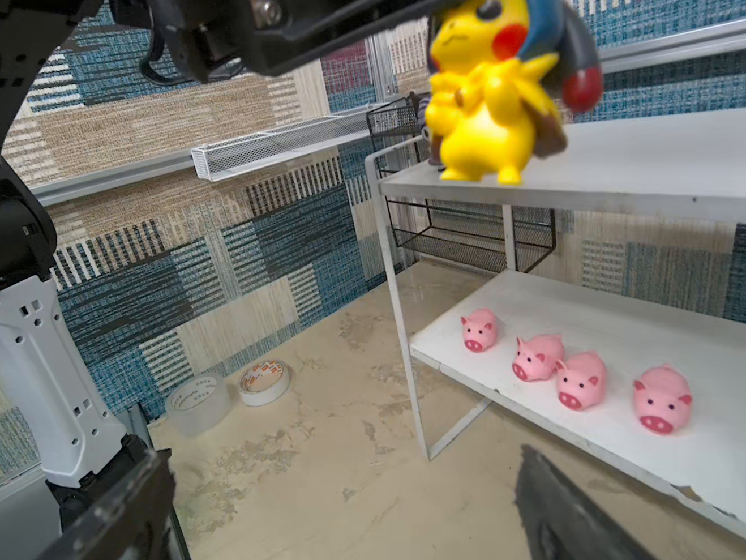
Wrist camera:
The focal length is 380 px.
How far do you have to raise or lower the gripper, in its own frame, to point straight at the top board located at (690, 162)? 3.8 centimetres up.
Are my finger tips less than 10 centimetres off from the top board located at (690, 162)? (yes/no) No.
